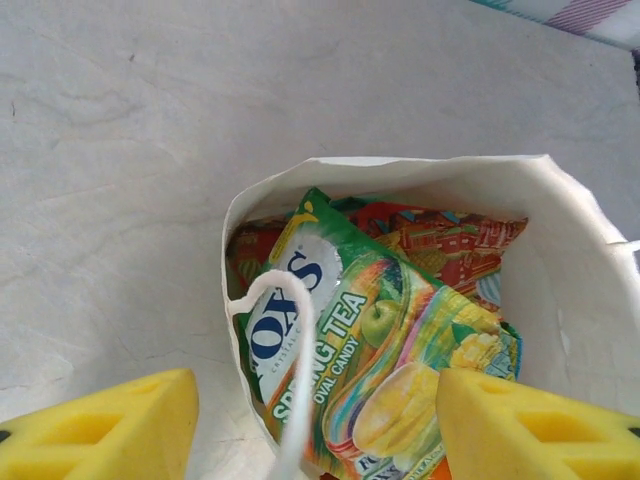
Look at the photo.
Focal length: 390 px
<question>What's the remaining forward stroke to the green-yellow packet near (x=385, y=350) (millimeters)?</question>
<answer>74</answer>
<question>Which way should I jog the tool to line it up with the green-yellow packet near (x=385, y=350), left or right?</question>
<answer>right</answer>
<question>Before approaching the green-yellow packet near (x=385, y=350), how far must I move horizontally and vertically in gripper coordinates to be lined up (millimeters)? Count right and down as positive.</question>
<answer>[32, 53]</answer>
